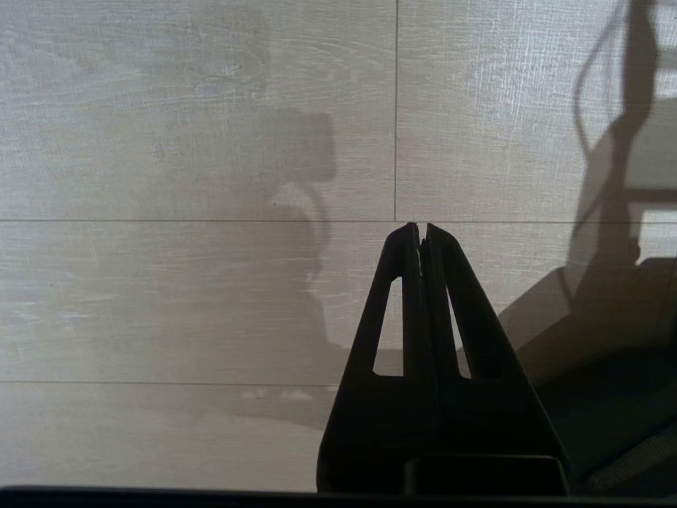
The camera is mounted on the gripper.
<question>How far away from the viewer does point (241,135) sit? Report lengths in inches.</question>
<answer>16.8 inches</answer>
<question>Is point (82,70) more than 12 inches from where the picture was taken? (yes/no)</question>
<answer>yes</answer>
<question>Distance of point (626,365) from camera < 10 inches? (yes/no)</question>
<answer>no</answer>
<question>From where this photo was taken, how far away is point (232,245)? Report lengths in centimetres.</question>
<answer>46.8 centimetres</answer>
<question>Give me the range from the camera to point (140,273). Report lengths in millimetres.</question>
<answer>491 millimetres</answer>
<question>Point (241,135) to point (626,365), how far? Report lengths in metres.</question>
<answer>0.451 metres</answer>
